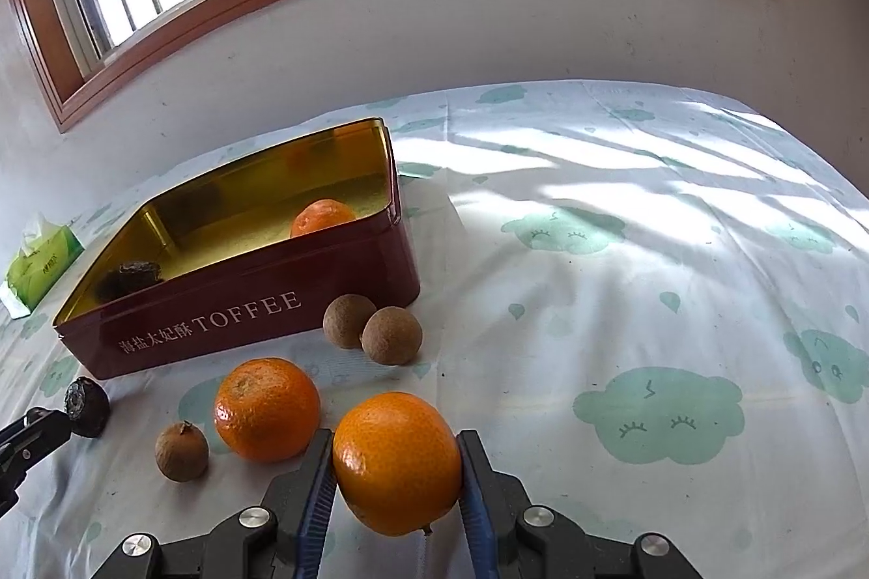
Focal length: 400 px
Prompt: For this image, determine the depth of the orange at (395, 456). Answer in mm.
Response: 96 mm

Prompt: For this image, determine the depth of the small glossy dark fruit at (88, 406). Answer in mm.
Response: 178 mm

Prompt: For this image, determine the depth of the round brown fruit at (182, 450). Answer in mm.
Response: 140 mm

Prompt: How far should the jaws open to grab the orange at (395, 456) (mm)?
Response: 33 mm

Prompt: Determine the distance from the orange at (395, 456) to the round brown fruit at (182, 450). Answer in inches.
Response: 3.8 in

